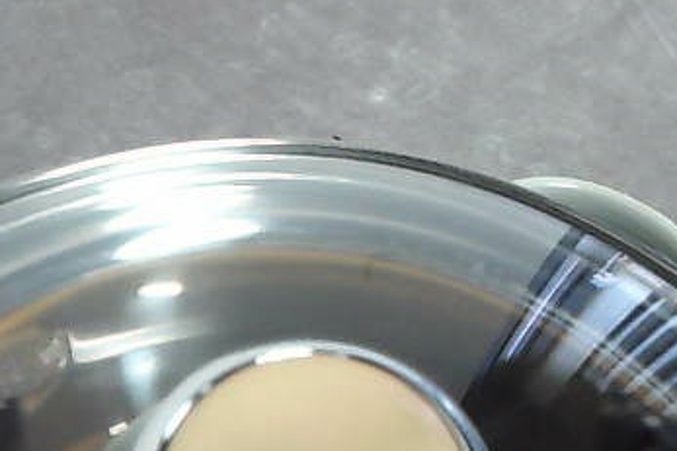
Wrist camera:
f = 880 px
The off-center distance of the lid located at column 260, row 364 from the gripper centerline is 0.7 cm to the left.
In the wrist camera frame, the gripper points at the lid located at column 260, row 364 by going up.
